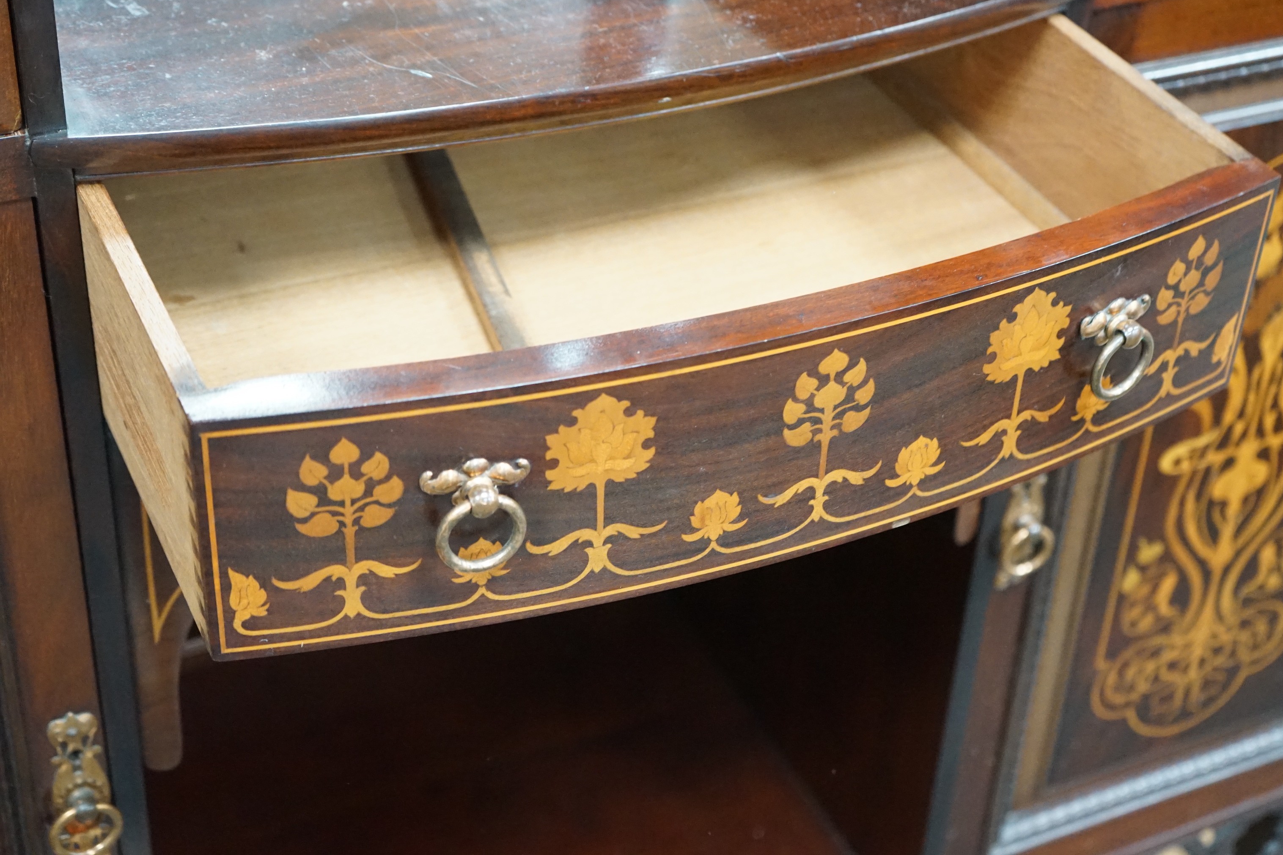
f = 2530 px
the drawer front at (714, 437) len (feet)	1.7
